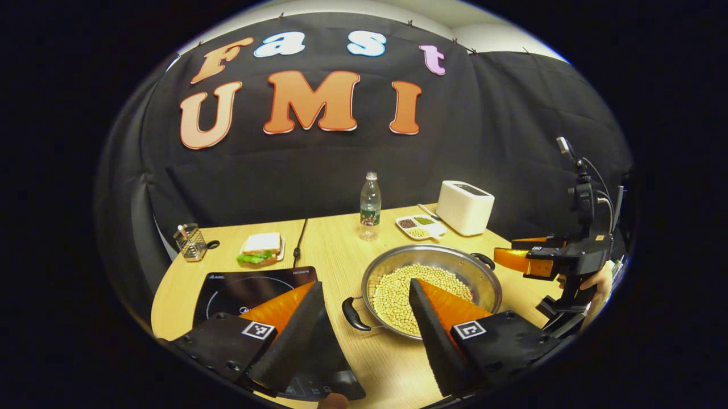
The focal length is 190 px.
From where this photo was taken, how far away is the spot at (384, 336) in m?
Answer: 0.216 m
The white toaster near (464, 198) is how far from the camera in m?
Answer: 0.550 m
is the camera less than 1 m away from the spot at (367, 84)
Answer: Yes
